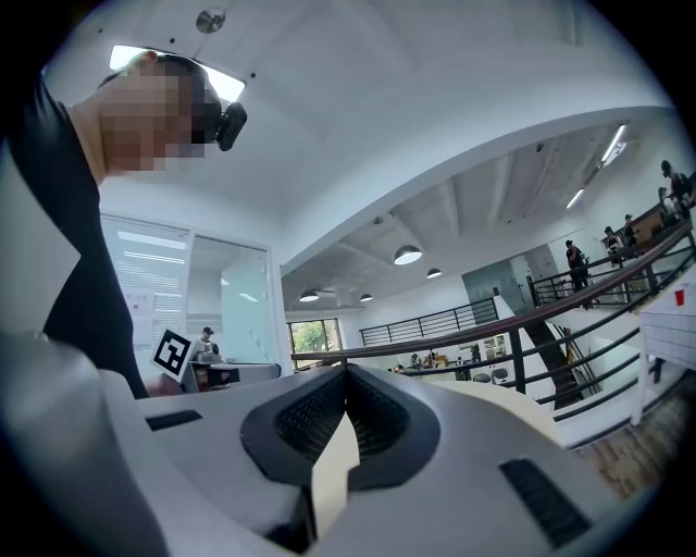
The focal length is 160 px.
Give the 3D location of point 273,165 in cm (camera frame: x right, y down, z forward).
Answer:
(-104.6, -159.4, 188.3)

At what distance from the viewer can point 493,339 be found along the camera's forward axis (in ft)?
17.519

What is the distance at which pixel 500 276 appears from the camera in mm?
4604

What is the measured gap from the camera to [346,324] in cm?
681.3

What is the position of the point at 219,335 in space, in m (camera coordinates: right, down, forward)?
(-1.186, 0.501, 1.229)

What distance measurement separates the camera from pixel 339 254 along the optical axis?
4768 millimetres

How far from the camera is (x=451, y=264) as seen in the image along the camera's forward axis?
5437 mm

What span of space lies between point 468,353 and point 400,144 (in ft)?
28.641

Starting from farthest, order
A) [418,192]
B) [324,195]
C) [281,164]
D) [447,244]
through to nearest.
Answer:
[447,244], [281,164], [324,195], [418,192]

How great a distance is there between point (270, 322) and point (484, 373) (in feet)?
23.618

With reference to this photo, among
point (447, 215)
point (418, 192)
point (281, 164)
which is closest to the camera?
point (418, 192)

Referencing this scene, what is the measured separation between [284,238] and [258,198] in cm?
69.1

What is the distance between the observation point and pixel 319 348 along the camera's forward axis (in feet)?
19.965

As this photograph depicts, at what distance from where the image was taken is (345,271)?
574.1 centimetres

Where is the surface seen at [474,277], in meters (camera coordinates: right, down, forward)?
(4.589, -0.105, 5.141)

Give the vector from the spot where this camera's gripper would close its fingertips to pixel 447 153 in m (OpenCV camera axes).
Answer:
(0.713, -0.964, 0.790)

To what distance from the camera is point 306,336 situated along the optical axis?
5877 mm

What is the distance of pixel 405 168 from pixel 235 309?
197.4 cm

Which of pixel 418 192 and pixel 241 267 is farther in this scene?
pixel 241 267

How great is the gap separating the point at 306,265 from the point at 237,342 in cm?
378.5

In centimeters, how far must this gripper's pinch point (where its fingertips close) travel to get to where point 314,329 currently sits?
651.2

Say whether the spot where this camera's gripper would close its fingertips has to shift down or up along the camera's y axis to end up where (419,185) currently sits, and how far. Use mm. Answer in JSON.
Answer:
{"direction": "up", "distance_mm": 797}

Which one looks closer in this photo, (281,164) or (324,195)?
(324,195)

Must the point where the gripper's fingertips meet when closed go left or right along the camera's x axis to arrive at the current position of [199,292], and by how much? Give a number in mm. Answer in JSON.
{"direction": "left", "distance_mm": 1357}

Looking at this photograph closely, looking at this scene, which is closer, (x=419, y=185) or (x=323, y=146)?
(x=419, y=185)

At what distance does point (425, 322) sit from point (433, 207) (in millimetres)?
4169

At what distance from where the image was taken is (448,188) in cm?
305.2
